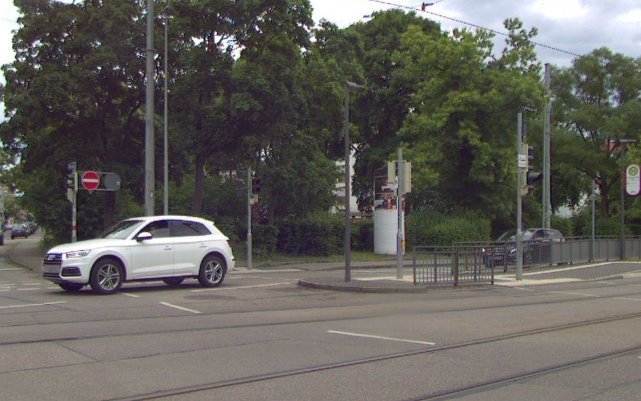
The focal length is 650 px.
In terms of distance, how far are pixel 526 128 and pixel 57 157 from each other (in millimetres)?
38054

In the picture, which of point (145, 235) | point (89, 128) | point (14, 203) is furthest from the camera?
point (14, 203)

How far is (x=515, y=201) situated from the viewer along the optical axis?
38607mm

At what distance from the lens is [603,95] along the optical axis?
5121 cm

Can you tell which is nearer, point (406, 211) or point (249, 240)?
point (249, 240)

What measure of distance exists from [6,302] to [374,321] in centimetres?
644

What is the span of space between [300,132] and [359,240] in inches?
303

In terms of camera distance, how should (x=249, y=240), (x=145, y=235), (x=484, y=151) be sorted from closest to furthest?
(x=145, y=235) → (x=249, y=240) → (x=484, y=151)

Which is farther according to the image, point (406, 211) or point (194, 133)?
point (406, 211)

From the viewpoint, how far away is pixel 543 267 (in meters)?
20.9

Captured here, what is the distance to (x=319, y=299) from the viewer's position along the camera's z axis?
12.3 metres

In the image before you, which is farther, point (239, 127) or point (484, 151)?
point (484, 151)

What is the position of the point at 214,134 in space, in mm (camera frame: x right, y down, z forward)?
(-3795, -2255, 22816)

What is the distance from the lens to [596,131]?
51.5m

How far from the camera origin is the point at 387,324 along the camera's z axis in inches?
377

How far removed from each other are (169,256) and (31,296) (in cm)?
340

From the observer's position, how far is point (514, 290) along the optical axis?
14.5m

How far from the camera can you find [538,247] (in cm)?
2364

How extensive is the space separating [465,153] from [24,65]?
23.4 meters

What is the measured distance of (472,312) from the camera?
10831mm

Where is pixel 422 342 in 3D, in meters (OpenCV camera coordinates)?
(1.24, 1.71, 8.34)

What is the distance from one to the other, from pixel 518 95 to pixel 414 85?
6607 millimetres

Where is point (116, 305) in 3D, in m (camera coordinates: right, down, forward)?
(-3.45, 1.70, 10.55)
